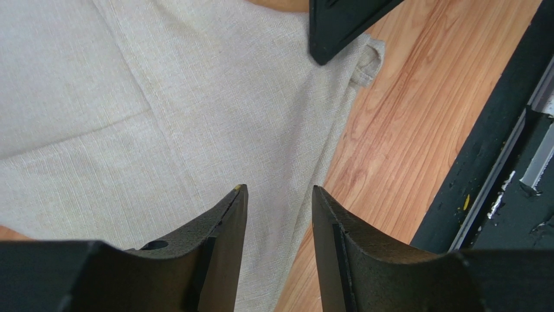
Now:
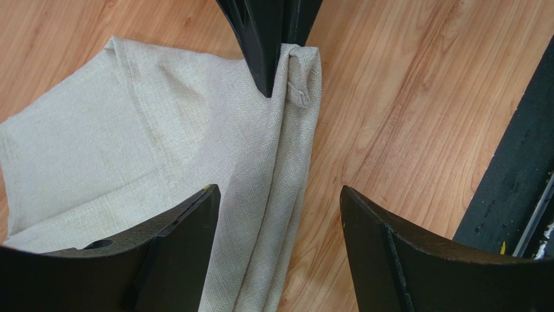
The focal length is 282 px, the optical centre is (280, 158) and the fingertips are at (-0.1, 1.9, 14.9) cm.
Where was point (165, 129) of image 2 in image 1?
[162, 74]
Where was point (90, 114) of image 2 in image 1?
[47, 36]
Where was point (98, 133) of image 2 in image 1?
[61, 62]
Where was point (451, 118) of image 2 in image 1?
[446, 89]
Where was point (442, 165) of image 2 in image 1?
[436, 129]
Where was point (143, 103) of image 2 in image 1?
[132, 42]
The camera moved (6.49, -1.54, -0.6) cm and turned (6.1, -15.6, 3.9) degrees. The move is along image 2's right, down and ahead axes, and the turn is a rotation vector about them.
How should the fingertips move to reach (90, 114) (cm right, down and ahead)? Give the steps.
In image 1: (47, 36)
Lens distortion: small
With the camera's turn undone = (47, 36) rotated by (-6.1, 15.6, -3.9) degrees = (155, 97)
Shift in x = 155 − 90 = 65 px
Pixels from centre = 155 − 280 = -125 px
Depth = (focal length × move right − pixels from centre × move ahead) / shift = (282 × 6.49 − (-125) × (-0.6)) / 65 = (1830.18 − 75) / 65 = 1755.18 / 65 = 27.0 cm
Right of the camera ≈ -18.5 cm
Down from the camera ≈ -4.3 cm
Offset = (right, down, depth) − fingertips = (-18.5, -4.3, 27.0) − (-0.1, 1.9, 14.9) = (-18.4, -6.2, 12.1) cm
Would closing now pinch that exact spot? no
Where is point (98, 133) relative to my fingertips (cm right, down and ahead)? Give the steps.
In image 1: (61, 62)
Lens distortion: small
With the camera's turn undone = (61, 62) rotated by (-6.1, 15.6, -3.9) degrees = (164, 116)
Shift in x = 164 − 98 = 66 px
Pixels from centre = 164 − 280 = -116 px
Depth = (focal length × move right − pixels from centre × move ahead) / shift = (282 × 6.49 − (-116) × (-0.6)) / 66 = (1830.18 − 69.6) / 66 = 1760.58 / 66 = 26.7 cm
Right of the camera ≈ -17.5 cm
Down from the camera ≈ -2.4 cm
Offset = (right, down, depth) − fingertips = (-17.5, -2.4, 26.7) − (-0.1, 1.9, 14.9) = (-17.4, -4.3, 11.8) cm
Would closing now pinch that exact spot? no
